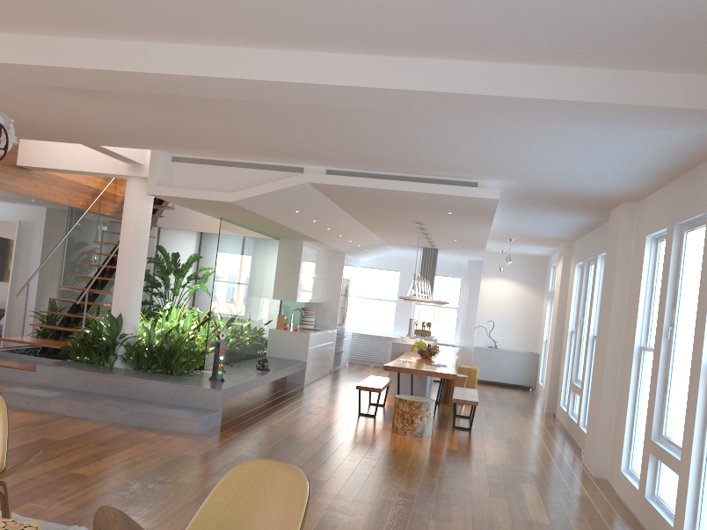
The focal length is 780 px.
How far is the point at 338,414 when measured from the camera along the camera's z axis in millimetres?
9679

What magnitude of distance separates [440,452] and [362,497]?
2.31 meters

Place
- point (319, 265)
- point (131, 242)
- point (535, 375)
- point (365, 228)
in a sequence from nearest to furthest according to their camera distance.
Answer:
point (131, 242), point (365, 228), point (319, 265), point (535, 375)

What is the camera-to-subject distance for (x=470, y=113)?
455 centimetres

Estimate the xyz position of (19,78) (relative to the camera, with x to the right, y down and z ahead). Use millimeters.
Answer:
(-2106, -1176, 4886)

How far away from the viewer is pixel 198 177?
7.75 meters

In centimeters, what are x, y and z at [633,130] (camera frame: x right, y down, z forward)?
(172, -82, 486)

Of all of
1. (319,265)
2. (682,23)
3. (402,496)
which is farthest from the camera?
(319,265)

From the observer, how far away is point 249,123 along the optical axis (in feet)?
19.4

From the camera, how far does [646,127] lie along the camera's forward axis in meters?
4.44

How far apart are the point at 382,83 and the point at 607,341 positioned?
4.58 metres

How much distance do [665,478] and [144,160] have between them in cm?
625

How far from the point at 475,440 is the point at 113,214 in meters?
6.38

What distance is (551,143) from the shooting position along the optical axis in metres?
5.47

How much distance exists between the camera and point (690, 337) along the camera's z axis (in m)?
5.62

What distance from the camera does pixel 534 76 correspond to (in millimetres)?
4083

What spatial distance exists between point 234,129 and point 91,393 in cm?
362

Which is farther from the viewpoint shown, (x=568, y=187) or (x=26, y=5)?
(x=568, y=187)

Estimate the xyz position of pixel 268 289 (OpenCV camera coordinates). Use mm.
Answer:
(-1328, 385, 12149)

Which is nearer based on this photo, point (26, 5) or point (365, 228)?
point (26, 5)

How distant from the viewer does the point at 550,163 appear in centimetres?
620

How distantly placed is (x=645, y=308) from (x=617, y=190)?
1.08 metres

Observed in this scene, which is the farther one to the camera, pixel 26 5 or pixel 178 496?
pixel 178 496
